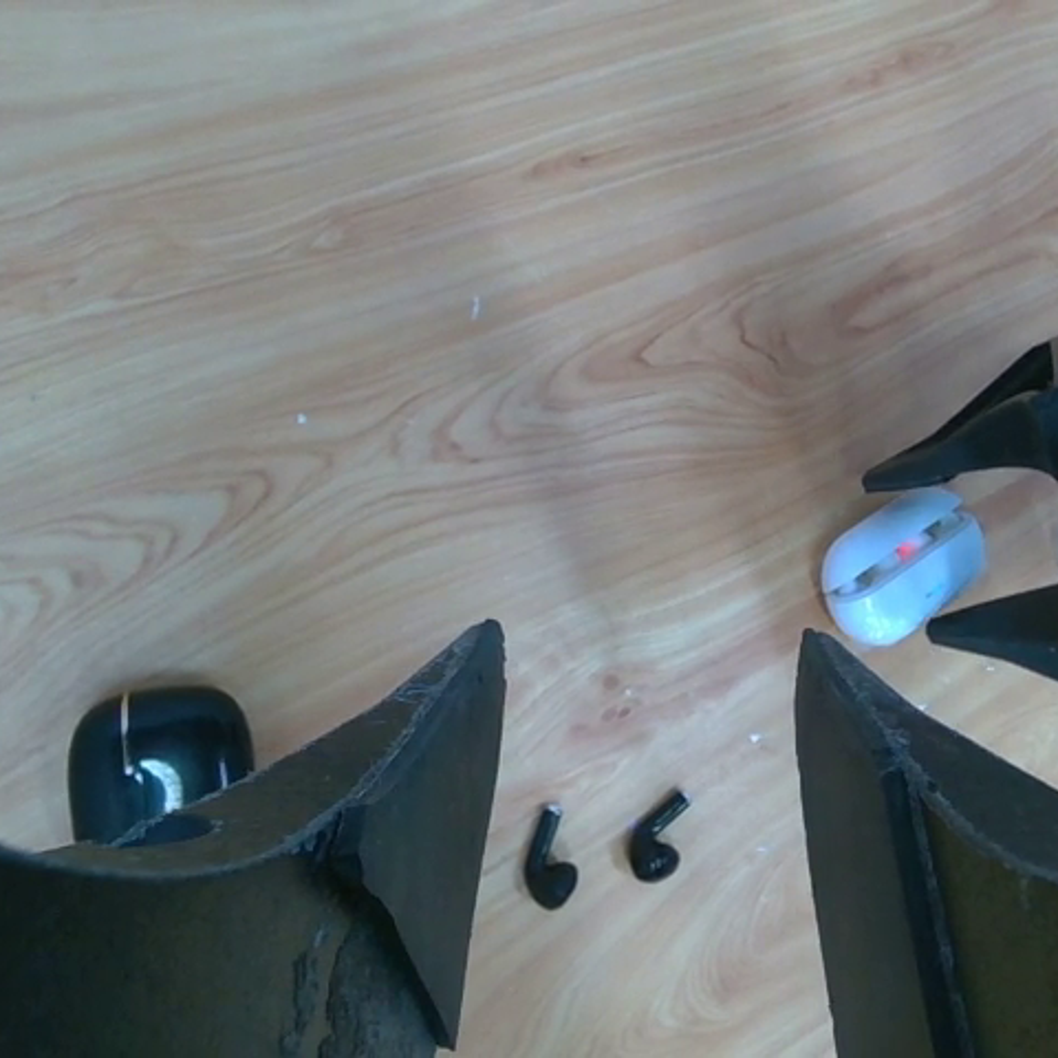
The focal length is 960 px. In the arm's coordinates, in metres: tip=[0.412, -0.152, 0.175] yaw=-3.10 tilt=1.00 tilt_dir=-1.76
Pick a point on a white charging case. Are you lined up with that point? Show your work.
White charging case: pixel (904, 560)
Where the gripper would land if it went straight down: (470, 625)
Offset right in the picture ≈ 0.150 m
Offset up in the picture ≈ 0.024 m
Picture right, in the arm's axes = (cos(yaw), sin(yaw)) = (cos(-3.10), sin(-3.10)) = (-0.999, -0.042)
Picture up, in the arm's axes = (-sin(yaw), cos(yaw)) = (0.042, -0.999)
Move = offset right × picture right + offset up × picture up = 0.150 × (-0.999, -0.042) + 0.024 × (0.042, -0.999) = (-0.149, -0.030) m
New position = tip + move = (0.412, -0.152) + (-0.149, -0.030) = (0.263, -0.182) m
Length of the move = √((-0.149)² + (-0.030)²) = 0.152 m
Lined up (within 0.02 m)? 0.152 ≥ 0.02, so no
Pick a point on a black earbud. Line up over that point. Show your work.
Black earbud: pixel (651, 854)
Where the gripper would land if it went straight down: (470, 625)
Offset right in the picture ≈ 0.061 m
Offset up in the picture ≈ -0.075 m
Picture right, in the arm's axes = (cos(yaw), sin(yaw)) = (cos(-3.10), sin(-3.10)) = (-0.999, -0.042)
Picture up, in the arm's axes = (-sin(yaw), cos(yaw)) = (0.042, -0.999)
Move = offset right × picture right + offset up × picture up = 0.061 × (-0.999, -0.042) + (-0.075) × (0.042, -0.999) = (-0.064, 0.072) m
New position = tip + move = (0.412, -0.152) + (-0.064, 0.072) = (0.348, -0.080) m
Length of the move = √((-0.064)² + 0.072²) = 0.096 m
Lined up to begin with (within 0.02 m)? 0.096 ≥ 0.02, so no
